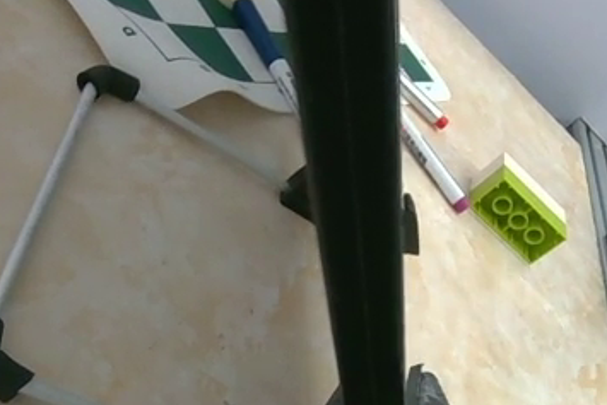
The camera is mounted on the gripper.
**Is the green brick near 512,205 closer to the image's left edge than to its right edge?**
No.

**Which way should I slide the crop box to centre the green brick near 512,205, left or right?**
Right.

